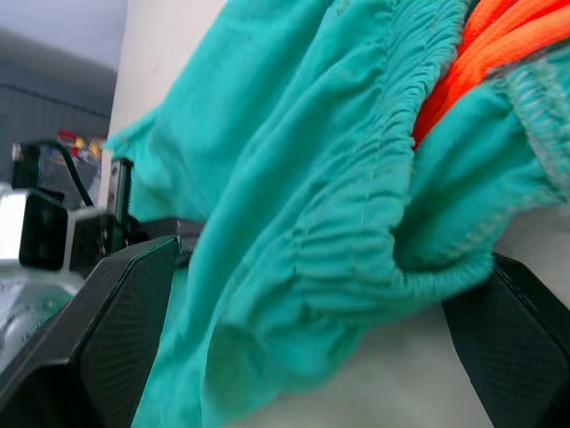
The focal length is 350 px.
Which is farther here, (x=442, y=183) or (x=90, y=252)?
(x=90, y=252)

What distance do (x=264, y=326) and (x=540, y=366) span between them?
0.058 m

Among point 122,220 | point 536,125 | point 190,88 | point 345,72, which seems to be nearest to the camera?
point 536,125

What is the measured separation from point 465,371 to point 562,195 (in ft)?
0.150

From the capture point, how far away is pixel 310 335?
0.083 meters

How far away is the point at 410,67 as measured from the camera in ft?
0.260

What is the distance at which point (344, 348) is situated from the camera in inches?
3.28

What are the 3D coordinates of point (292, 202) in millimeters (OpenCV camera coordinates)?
(2, -3, 93)

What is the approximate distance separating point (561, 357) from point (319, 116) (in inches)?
2.89

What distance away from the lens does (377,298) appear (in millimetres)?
69

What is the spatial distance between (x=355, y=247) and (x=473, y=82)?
4.0cm

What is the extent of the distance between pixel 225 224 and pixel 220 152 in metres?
0.054

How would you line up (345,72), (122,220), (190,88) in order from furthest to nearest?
1. (122,220)
2. (190,88)
3. (345,72)

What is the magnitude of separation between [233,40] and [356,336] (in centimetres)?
13.4

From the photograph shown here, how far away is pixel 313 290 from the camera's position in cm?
7.5

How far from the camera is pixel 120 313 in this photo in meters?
0.066

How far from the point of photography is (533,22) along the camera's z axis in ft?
0.199

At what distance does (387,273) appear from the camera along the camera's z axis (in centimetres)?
6.6

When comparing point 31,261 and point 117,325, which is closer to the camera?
point 117,325

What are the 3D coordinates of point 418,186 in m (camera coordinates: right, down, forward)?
(0.027, -0.005, 0.070)

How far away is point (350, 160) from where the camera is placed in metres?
0.082

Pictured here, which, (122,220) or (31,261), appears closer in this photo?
(31,261)

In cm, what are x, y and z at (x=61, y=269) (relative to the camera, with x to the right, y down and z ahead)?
(-12.9, 3.3, 19.7)
